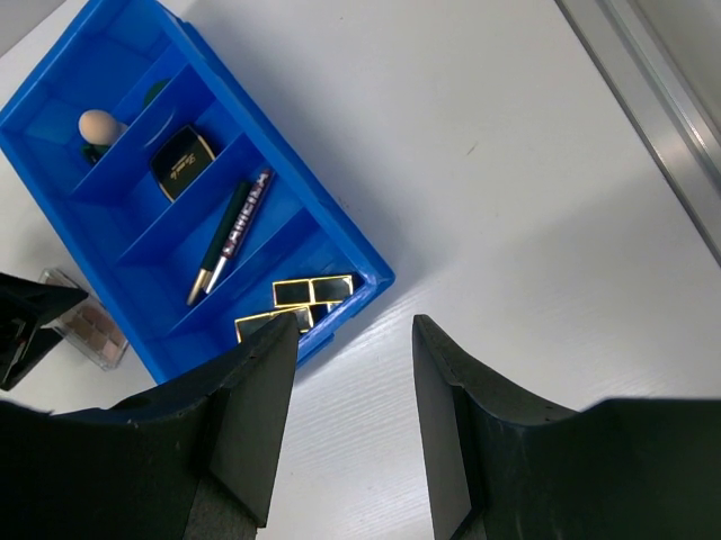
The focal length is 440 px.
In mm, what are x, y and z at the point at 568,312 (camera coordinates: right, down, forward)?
(158, 36, 352)

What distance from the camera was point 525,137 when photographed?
1.179 feet

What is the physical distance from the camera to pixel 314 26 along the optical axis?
405mm

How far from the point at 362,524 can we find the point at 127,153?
403 mm

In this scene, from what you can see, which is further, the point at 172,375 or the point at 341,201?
the point at 341,201

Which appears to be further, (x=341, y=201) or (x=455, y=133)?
(x=341, y=201)

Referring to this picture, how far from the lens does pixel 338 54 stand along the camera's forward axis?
15.73 inches

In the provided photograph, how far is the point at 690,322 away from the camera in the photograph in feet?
1.085

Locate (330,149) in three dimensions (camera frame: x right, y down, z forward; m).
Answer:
(-0.036, -0.107, 0.402)

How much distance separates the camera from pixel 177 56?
1.431 ft

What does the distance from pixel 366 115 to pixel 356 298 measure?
178 mm

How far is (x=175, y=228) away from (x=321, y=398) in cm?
20.7

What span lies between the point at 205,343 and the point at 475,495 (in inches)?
15.45

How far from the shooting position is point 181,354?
1.252 ft

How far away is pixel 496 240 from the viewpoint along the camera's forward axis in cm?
36.6

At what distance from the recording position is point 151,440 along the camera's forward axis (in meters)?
0.053
